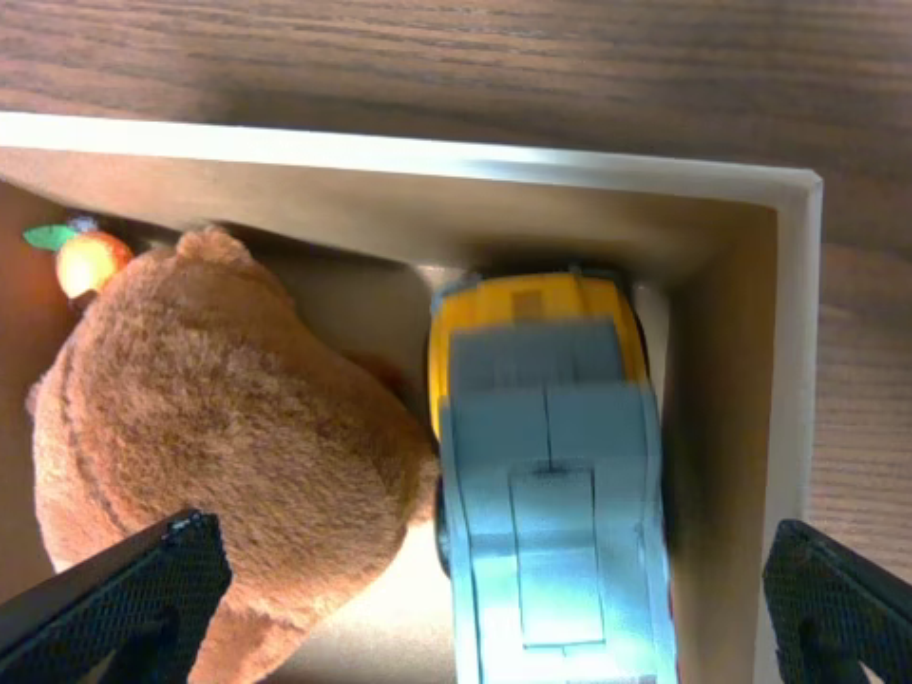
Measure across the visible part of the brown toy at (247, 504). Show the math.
Physical size ≈ 8.8 cm
Endpoints: (75, 332), (345, 602)
Size in pixels = √((345 − 75)² + (602 − 332)²) = 382 px
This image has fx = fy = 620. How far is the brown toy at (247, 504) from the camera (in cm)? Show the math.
Distance from the camera = focal length × physical size ÷ size in pixels = 620 × 8.8 ÷ 382 = 14.3 cm
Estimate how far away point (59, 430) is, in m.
0.13
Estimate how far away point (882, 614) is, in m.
0.07
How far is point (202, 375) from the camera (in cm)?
13.4
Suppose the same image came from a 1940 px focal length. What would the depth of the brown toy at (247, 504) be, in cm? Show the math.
Distance from the camera = focal length × physical size ÷ size in pixels = 1940 × 8.8 ÷ 382 = 44.7 cm
